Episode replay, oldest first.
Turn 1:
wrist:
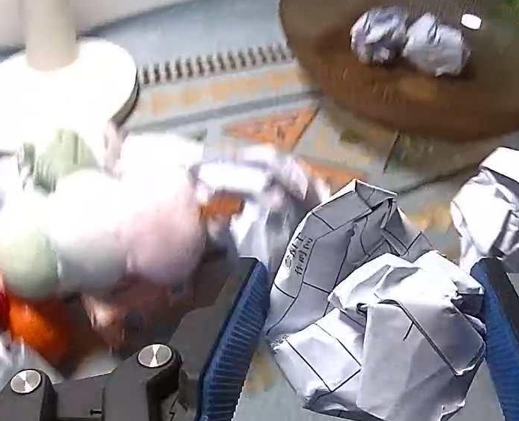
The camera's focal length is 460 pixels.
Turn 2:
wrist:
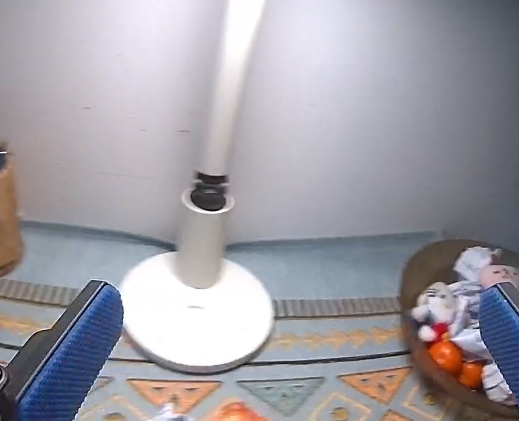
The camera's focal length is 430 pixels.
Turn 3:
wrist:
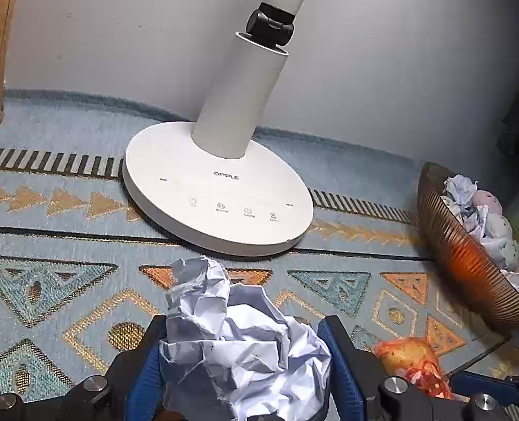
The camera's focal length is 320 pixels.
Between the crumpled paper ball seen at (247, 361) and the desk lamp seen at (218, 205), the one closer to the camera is the crumpled paper ball.
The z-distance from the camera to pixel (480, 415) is 0.055 metres.
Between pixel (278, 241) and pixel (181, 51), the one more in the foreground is pixel (278, 241).
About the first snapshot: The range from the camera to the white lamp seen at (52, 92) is 0.362 metres.
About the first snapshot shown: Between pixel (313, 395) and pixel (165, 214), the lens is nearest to pixel (313, 395).
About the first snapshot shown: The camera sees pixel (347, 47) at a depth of 0.447 metres.
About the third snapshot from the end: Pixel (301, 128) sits 0.371 metres from the camera.
